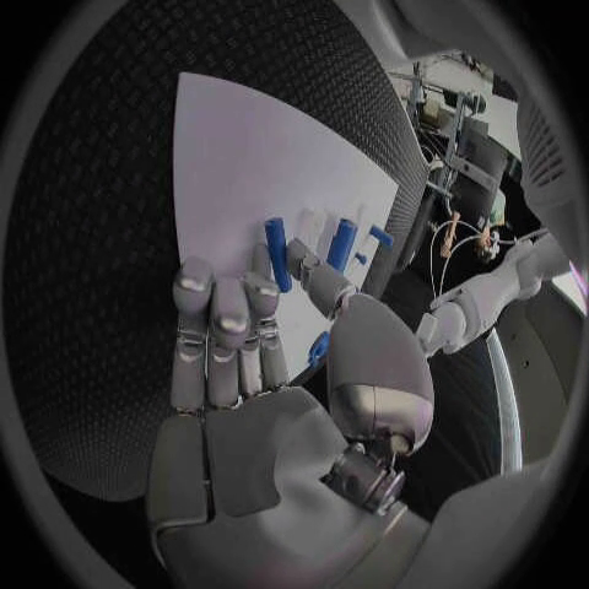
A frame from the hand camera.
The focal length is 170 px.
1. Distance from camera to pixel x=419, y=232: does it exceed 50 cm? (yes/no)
yes
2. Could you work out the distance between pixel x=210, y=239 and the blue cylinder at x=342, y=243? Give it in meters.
about 0.135 m
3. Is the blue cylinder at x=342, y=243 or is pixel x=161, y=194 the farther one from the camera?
the blue cylinder at x=342, y=243
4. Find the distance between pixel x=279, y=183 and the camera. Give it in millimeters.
about 119 mm
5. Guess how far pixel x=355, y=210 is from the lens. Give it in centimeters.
about 21.0 cm
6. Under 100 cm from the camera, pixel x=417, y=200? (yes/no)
yes
